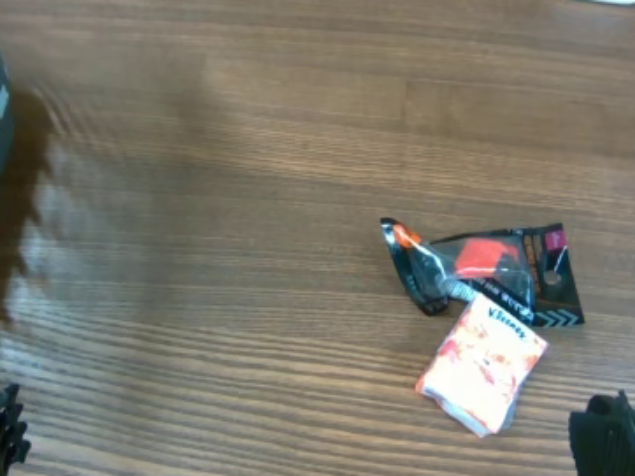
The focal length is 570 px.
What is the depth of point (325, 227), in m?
0.410
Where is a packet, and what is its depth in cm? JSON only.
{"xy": [507, 266], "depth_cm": 38.3}
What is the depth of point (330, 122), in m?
0.445
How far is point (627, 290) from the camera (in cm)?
40.9
